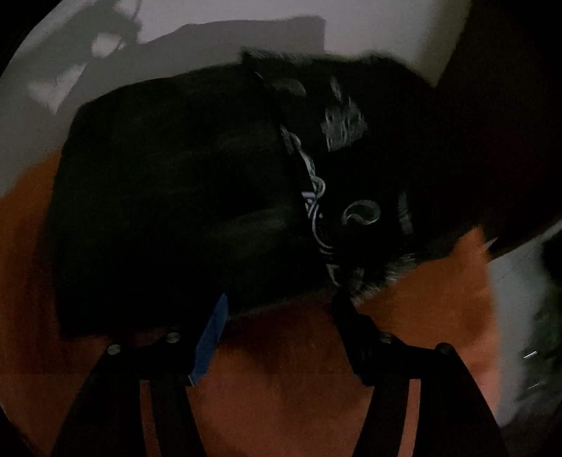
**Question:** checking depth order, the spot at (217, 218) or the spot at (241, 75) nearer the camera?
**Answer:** The spot at (217, 218)

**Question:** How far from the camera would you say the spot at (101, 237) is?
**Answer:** 152 millimetres

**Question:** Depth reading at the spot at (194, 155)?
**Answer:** 168 millimetres

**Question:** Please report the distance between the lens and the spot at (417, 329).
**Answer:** 200 millimetres

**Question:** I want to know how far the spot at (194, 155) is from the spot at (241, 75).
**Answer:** 117 millimetres

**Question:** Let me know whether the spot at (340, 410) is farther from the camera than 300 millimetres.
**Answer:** No

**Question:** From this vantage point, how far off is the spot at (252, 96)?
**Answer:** 184 millimetres

